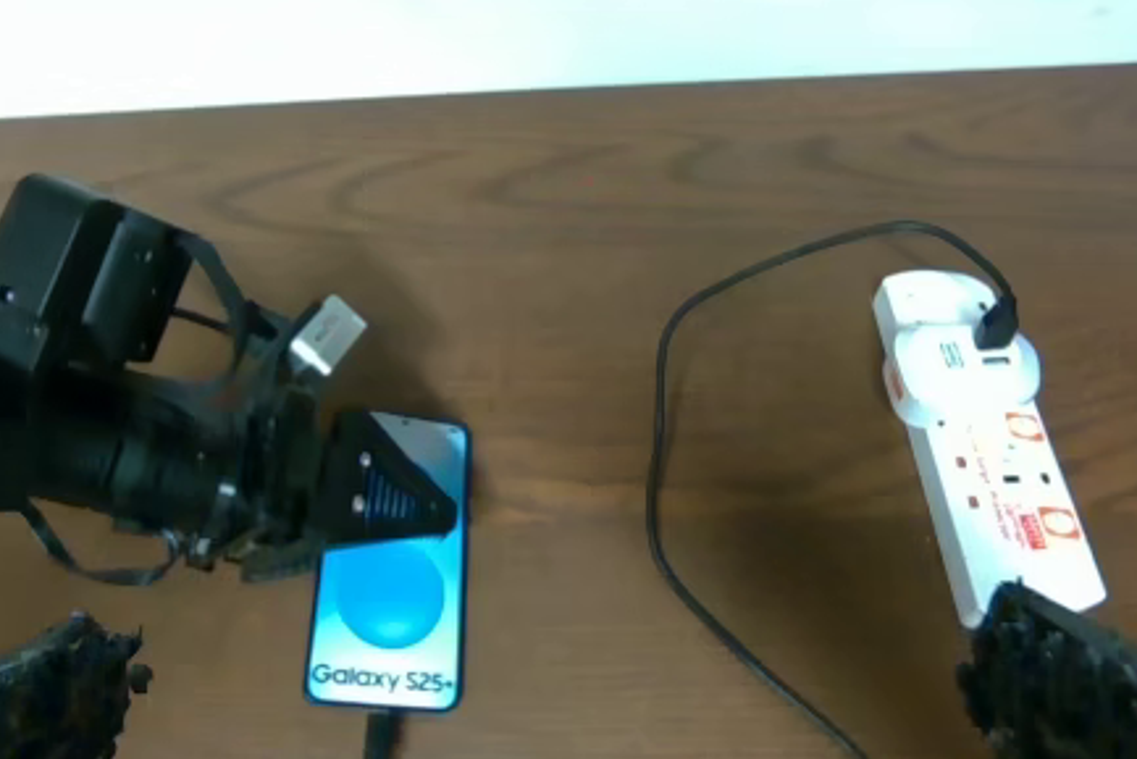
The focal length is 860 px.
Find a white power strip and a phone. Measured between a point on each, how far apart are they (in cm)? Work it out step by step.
White power strip: at (993, 484), depth ≈ 43.0 cm
Phone: at (387, 626), depth ≈ 43.4 cm
Difference across the image ≈ 31.7 cm
Depth difference = 43.4 − 43.0 = 0.4 cm
Distance = √(difference across the image² + depth difference²) = √(31.7² + 0.4²) = 31.7 cm
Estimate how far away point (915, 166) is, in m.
0.58
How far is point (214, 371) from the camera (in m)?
0.54
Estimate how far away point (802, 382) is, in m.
0.50
